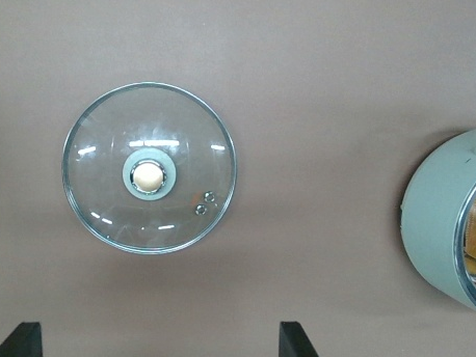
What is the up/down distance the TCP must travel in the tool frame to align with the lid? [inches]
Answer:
Around 1.8 inches up, I think.
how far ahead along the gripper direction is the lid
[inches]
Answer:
14.1 inches along the approach axis.
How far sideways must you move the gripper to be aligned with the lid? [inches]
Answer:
Approximately 1.5 inches left.
